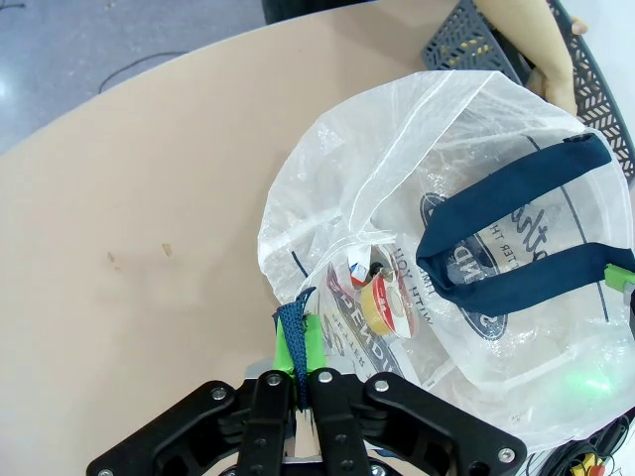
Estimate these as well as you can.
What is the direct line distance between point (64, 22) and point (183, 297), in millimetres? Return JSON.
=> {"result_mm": 1594}
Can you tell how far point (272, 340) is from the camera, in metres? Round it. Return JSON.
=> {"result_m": 0.34}
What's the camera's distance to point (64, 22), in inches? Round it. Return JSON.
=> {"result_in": 42}
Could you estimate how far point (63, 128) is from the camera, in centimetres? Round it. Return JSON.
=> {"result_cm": 30}
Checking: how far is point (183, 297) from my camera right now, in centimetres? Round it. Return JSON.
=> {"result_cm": 33}
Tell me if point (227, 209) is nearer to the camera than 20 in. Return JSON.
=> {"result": true}
